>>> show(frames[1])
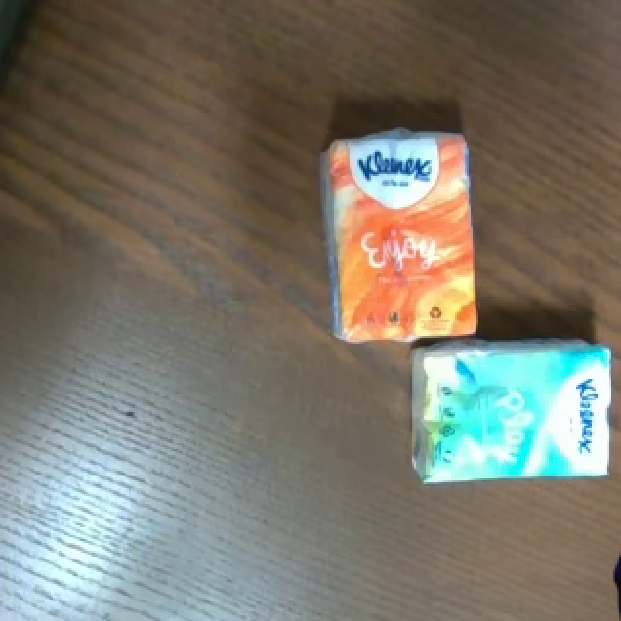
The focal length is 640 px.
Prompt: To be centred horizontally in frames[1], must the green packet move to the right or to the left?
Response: left

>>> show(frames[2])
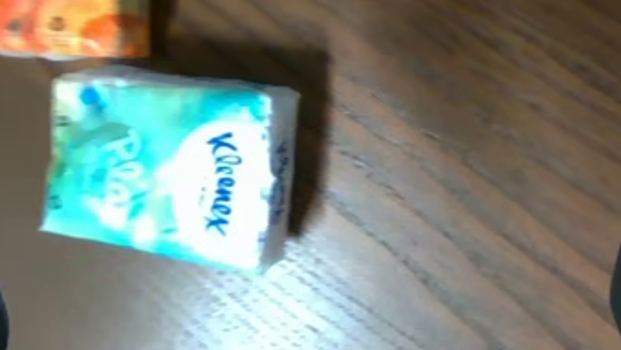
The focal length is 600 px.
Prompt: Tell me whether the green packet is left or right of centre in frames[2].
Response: left

